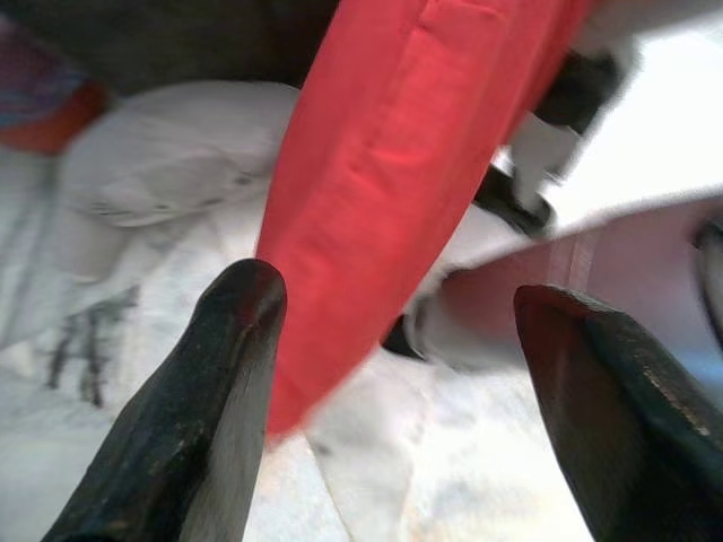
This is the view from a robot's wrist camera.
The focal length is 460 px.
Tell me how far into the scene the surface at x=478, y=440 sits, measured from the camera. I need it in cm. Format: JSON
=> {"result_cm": 70.4}
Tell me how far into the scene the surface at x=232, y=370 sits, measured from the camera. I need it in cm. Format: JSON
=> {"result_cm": 6.3}
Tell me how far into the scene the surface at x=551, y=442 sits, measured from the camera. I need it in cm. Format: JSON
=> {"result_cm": 8.6}
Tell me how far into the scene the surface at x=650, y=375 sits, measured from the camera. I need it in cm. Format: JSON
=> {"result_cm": 6.3}
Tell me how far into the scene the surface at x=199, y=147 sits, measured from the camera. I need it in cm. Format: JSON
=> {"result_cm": 56.4}
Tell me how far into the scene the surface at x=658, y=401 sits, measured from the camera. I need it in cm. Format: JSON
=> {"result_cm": 6.0}
